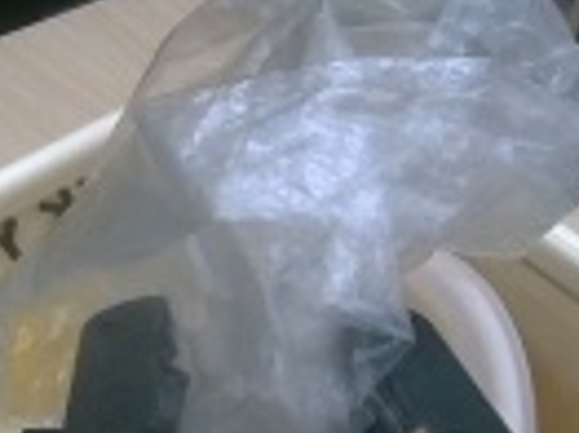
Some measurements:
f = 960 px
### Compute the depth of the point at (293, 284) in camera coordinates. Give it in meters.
0.088 metres.

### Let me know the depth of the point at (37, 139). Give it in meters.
0.479 metres.

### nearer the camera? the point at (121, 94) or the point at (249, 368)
The point at (249, 368).

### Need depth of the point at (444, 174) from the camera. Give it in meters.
0.097 metres.

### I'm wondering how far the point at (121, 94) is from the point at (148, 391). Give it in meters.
0.445 metres.

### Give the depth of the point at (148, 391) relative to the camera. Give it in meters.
0.082 metres.

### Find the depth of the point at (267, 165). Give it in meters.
0.095 metres.

